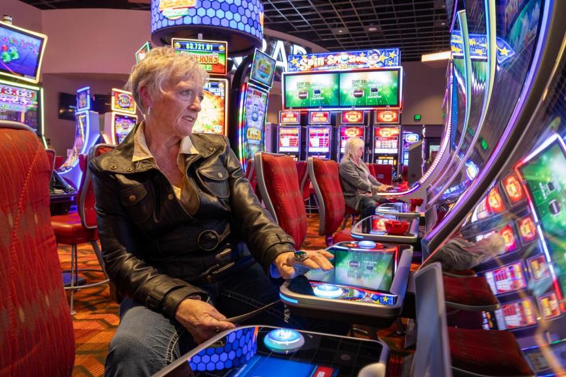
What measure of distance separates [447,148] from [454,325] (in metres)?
2.98

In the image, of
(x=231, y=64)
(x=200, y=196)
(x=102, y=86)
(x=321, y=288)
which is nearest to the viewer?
(x=321, y=288)

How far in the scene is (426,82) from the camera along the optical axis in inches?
489

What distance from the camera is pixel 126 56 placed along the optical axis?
891 centimetres

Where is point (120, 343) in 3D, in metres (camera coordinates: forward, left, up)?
(0.91, 0.35, -0.34)

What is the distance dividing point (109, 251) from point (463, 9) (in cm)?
154

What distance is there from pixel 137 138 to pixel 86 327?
56.6 inches

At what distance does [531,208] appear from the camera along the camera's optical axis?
17.6 inches

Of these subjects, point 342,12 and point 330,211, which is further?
point 342,12

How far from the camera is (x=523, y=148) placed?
56 centimetres

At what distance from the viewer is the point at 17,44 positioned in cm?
428

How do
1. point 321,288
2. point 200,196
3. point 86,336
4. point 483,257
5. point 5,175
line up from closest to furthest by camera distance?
point 483,257 < point 5,175 < point 321,288 < point 200,196 < point 86,336

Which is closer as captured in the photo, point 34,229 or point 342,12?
point 34,229

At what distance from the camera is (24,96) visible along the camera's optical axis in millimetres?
4487

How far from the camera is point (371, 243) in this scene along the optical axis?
1.28 metres

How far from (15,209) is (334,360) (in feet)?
1.81

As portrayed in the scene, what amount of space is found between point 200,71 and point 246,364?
107 cm

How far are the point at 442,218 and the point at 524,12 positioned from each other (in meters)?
0.60

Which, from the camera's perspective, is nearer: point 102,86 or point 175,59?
point 175,59

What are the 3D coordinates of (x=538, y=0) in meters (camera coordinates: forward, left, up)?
(0.62, -0.38, 0.28)

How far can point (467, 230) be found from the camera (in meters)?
0.71

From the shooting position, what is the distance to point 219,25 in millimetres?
5428

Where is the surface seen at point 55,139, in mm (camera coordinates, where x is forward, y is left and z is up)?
(9640, 5270, 1146)
